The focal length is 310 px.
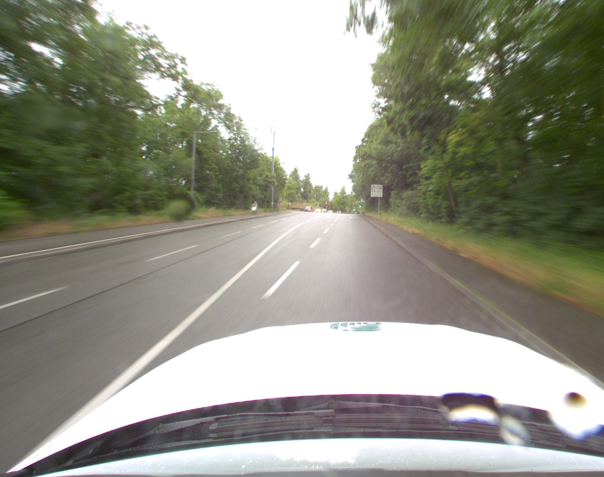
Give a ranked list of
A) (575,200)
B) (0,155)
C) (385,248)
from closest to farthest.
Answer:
(575,200), (385,248), (0,155)

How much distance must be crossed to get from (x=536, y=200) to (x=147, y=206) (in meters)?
24.8

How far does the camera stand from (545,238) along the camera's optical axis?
6.28 meters

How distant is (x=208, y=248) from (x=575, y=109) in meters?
11.1

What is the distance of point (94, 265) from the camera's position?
30.0 ft

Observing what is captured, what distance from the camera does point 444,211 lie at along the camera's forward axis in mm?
18014

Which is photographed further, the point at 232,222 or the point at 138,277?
the point at 232,222

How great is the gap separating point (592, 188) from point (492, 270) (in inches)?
114

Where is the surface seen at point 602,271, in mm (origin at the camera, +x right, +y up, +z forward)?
(5012, -571, 4628)

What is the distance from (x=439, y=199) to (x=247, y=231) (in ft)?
34.6

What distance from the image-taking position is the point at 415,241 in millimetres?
11348

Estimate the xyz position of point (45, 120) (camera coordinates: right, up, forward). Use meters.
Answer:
(-10.83, 5.10, 14.96)

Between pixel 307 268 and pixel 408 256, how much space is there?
10.3 feet

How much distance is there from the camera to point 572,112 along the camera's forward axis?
5806 millimetres

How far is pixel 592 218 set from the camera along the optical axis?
5408 mm

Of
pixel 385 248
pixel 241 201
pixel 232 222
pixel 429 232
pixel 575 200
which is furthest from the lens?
pixel 241 201

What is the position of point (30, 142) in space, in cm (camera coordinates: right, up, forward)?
(-1152, 424, 1527)

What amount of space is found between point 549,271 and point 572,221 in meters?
2.13

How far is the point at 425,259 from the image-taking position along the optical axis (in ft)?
25.5

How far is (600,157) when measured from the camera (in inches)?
205

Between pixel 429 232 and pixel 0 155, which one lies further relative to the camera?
pixel 0 155

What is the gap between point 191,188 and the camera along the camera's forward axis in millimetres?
34870
